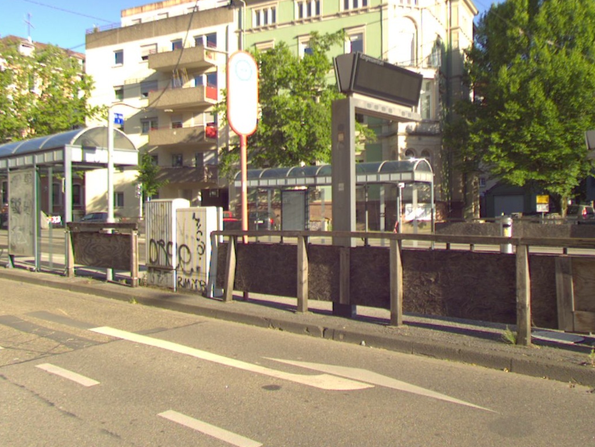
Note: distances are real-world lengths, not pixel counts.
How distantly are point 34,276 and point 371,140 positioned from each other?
87.4 feet

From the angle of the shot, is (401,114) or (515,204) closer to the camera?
(401,114)

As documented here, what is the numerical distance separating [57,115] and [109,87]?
545 centimetres

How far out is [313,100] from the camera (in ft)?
114

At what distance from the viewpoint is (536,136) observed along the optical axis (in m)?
28.4

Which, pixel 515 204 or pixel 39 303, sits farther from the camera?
pixel 515 204

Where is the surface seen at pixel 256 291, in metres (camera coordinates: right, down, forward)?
(-0.56, 0.91, 8.07)

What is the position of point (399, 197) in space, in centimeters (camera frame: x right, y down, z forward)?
(358, -90, 2034)

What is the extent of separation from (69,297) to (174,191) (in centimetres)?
3390

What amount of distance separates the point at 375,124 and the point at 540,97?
412 inches

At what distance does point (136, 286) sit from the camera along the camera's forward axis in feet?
32.0

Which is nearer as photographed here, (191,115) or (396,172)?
(396,172)

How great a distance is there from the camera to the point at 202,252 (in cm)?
879

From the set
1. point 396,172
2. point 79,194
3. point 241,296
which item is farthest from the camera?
point 79,194

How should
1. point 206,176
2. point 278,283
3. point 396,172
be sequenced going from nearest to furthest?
point 278,283
point 396,172
point 206,176

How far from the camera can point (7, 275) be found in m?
12.3

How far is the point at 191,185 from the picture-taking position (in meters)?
42.4

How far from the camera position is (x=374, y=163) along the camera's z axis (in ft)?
117

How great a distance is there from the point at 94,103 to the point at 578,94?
3610 cm

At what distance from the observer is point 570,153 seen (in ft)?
94.7

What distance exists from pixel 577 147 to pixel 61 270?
95.6 feet

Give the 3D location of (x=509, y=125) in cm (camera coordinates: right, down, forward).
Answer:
(1169, -527, 3162)

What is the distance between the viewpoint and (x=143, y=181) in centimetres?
3957
